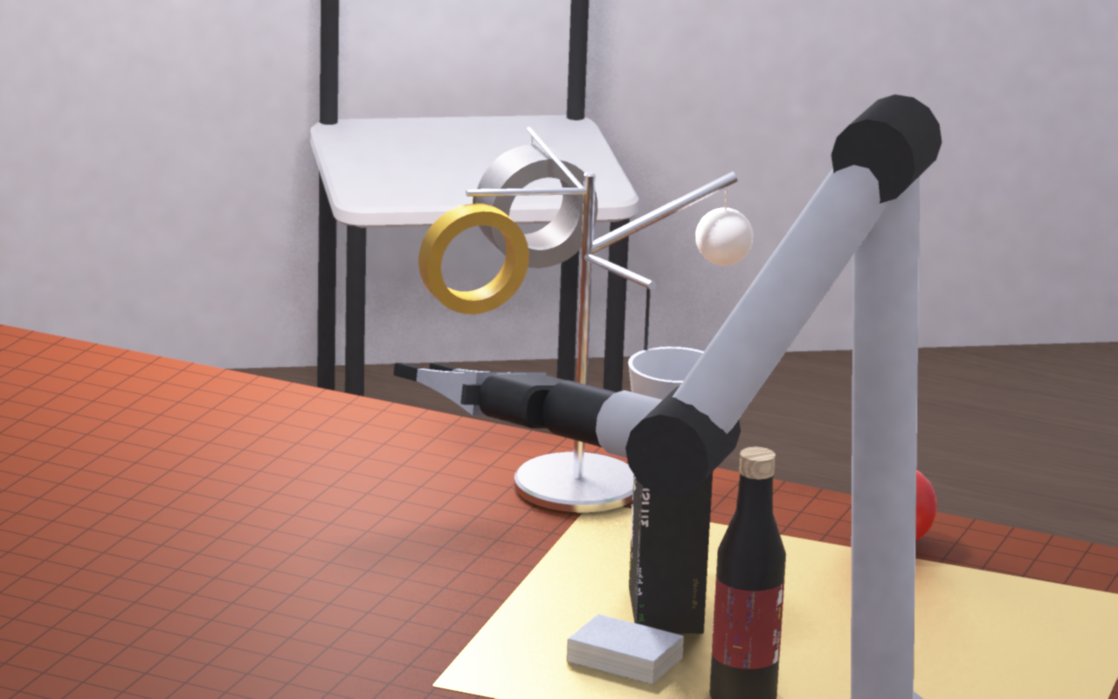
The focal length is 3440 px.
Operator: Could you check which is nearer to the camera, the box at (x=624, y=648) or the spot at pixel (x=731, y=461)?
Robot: the box at (x=624, y=648)
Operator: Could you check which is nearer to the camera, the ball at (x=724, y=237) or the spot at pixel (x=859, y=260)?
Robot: the spot at pixel (x=859, y=260)
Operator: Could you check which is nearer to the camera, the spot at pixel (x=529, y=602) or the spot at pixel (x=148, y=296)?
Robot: the spot at pixel (x=529, y=602)
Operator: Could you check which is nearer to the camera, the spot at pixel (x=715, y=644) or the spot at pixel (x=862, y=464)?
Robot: the spot at pixel (x=862, y=464)
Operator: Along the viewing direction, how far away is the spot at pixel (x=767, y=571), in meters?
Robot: 2.96 m
